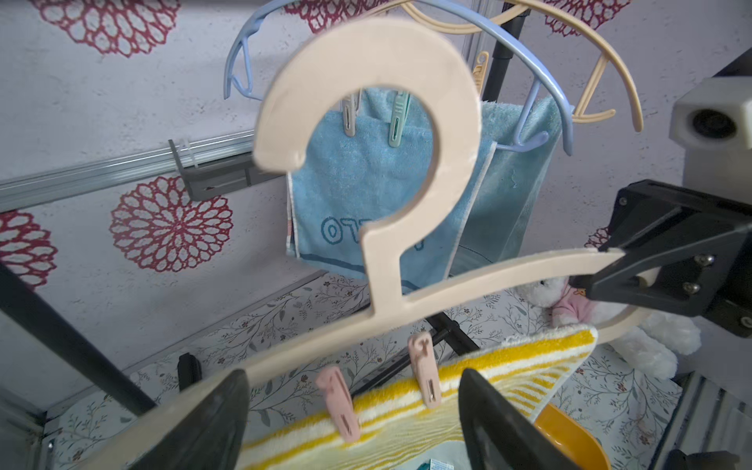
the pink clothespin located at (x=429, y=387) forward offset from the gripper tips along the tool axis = 1.7in
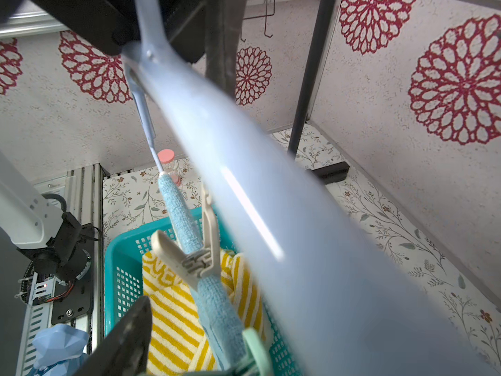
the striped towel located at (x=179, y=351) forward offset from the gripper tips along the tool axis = 5.7in
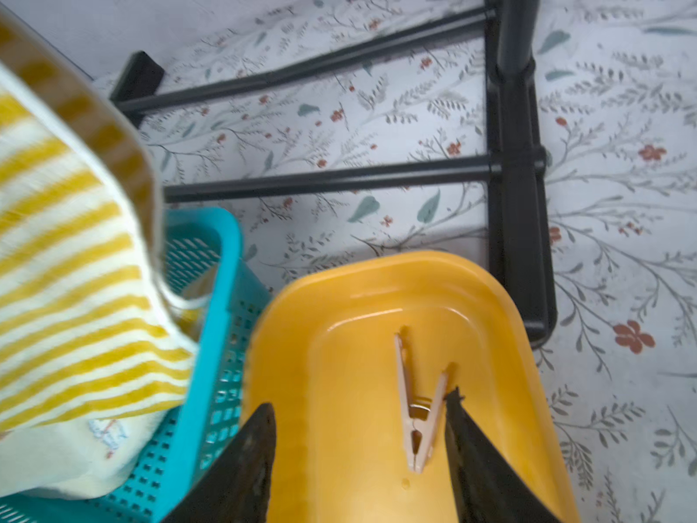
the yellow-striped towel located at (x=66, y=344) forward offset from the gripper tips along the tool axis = 3.1in
